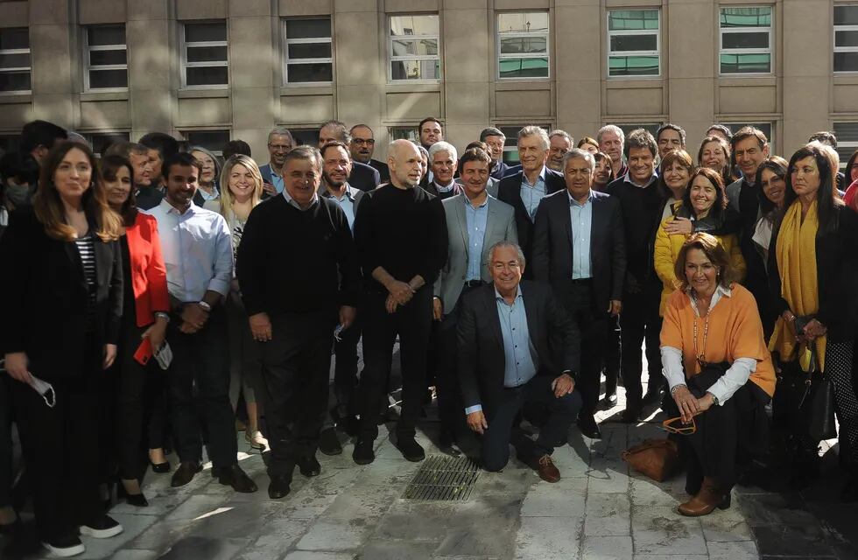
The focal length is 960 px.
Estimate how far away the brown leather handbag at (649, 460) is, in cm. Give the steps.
Endpoints: (624, 458), (680, 458)
Actual size ≈ 37.0 cm
Size in pixels = 680 − 624 = 56 px
Distance = focal length × actual size / size in pixels = 960 × 37.0 / 56 = 634.3 cm
